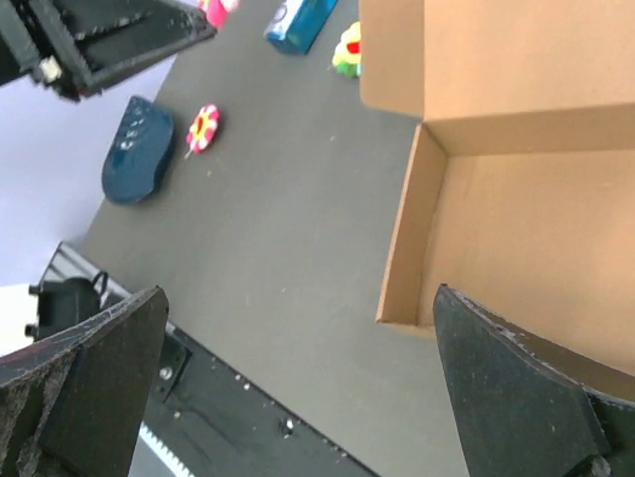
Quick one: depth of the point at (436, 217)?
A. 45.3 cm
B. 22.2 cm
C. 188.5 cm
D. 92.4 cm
A
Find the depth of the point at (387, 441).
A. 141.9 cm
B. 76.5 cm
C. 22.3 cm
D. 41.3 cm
D
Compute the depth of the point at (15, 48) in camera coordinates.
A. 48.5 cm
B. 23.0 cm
B
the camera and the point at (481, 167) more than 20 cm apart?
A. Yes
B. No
A
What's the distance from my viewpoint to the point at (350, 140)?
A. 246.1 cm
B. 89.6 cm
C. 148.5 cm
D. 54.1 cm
D
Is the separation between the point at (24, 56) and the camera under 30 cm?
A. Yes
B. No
A
